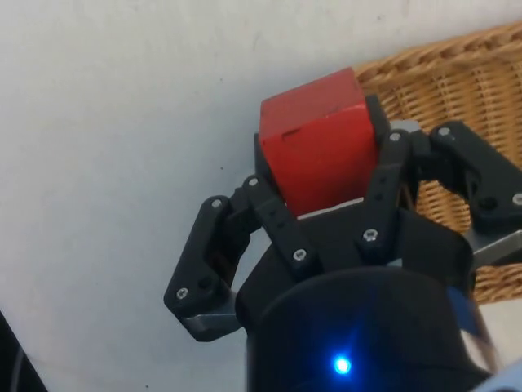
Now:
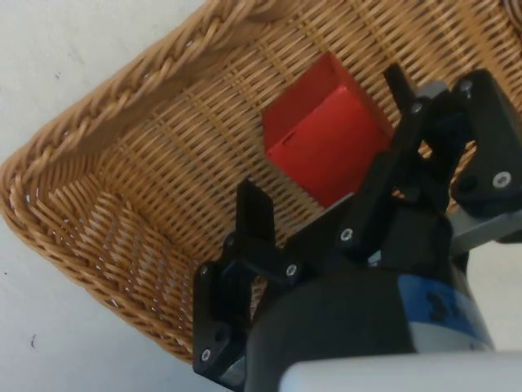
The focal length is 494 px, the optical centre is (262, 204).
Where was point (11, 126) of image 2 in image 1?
[313, 45]
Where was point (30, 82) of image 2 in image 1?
[354, 13]
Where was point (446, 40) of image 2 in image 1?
out of view
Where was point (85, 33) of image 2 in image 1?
out of view
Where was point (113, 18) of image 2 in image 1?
out of view
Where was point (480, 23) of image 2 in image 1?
out of view
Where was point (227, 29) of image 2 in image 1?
out of view
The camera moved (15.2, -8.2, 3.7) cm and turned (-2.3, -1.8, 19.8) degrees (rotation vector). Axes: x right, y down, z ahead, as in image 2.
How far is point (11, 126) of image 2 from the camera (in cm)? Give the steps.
In image 1: (313, 45)
Lens distortion: small
Without the rotation = (313, 45) rotated by (2.3, 1.8, -19.8) degrees = (268, 12)
Shift in x = 268 - 11 = 257 px
Pixels from centre = 268 - 262 = 6 px
Depth = (focal length * move right - pixels from centre * move ahead) / shift = (494 * 15.2 - 6 * 3.7) / 257 = (7508.8 - 22.2) / 257 = 7486.6 / 257 = 29.1 cm
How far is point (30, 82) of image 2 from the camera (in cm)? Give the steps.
In image 1: (354, 13)
Lens distortion: small
Without the rotation = (354, 13) rotated by (2.3, 1.8, -19.8) degrees = (296, -34)
Shift in x = 296 - 30 = 266 px
Pixels from centre = 296 - 262 = 34 px
Depth = (focal length * move right - pixels from centre * move ahead) / shift = (494 * 15.2 - 34 * 3.7) / 266 = (7508.8 - 125.8) / 266 = 7383 / 266 = 27.8 cm
